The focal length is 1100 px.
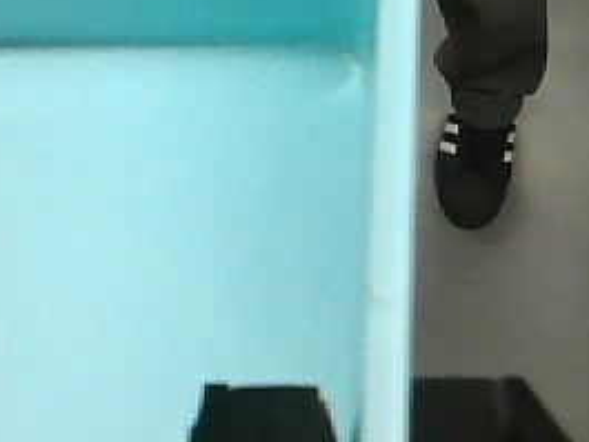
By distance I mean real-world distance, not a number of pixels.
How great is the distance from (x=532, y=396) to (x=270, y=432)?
0.084ft

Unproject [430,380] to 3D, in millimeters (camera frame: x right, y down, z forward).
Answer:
(13, 16, 107)

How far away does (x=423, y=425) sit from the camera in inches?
3.97

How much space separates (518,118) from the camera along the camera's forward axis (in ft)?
5.02

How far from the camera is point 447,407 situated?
103mm

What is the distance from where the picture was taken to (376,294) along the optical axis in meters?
0.11

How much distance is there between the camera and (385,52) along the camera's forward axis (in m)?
0.11

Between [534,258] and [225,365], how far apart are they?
1.21 meters

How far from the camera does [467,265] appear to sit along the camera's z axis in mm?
1397

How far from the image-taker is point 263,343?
0.23 meters

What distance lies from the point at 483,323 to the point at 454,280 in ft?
0.23

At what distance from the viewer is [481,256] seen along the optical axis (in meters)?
1.41

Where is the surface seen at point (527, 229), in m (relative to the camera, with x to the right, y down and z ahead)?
(0.306, 0.012, 1.424)

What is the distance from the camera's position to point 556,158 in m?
1.48

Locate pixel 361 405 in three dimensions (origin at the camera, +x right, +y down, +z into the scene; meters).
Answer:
(0.006, 0.016, 0.099)
